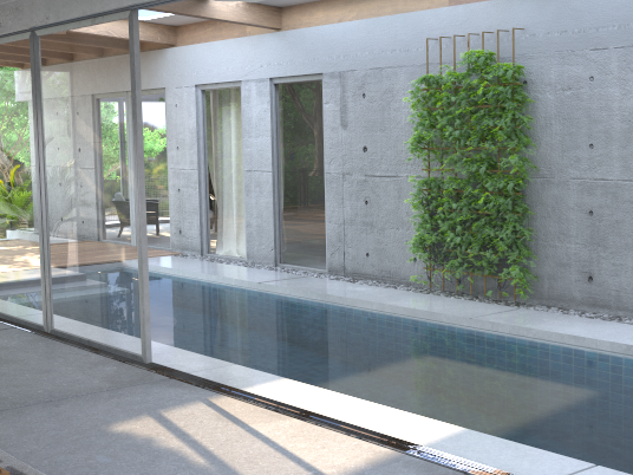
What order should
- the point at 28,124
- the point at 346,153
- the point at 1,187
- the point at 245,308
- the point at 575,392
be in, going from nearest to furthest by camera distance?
the point at 575,392 → the point at 28,124 → the point at 1,187 → the point at 245,308 → the point at 346,153

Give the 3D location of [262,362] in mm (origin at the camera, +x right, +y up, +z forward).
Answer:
(-433, -1006, 8477)

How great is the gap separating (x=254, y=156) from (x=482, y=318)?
5248 millimetres

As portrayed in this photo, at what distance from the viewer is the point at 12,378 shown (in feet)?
25.8

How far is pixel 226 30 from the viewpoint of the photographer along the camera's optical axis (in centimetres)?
1451

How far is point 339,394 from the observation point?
7.13 metres

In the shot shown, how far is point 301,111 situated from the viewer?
1327cm

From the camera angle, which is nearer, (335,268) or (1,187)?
(1,187)

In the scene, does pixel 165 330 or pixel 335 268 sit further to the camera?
pixel 335 268

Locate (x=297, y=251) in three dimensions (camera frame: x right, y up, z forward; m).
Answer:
(-0.25, -0.18, 13.59)

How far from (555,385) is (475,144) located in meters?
3.71

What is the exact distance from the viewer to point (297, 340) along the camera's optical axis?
9305 mm

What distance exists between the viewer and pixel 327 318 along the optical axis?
34.1ft

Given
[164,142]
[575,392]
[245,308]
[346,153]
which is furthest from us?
[164,142]

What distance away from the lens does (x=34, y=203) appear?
31.7 ft

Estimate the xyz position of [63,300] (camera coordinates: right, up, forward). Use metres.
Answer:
(-2.25, -0.56, 9.35)

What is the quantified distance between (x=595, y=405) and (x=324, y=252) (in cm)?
657

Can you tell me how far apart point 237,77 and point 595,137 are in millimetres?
5946

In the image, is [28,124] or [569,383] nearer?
[569,383]

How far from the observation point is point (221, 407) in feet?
22.6

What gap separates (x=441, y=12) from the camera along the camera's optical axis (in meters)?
11.1

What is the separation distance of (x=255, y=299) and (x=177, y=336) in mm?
2121

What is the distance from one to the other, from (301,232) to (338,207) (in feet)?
3.02
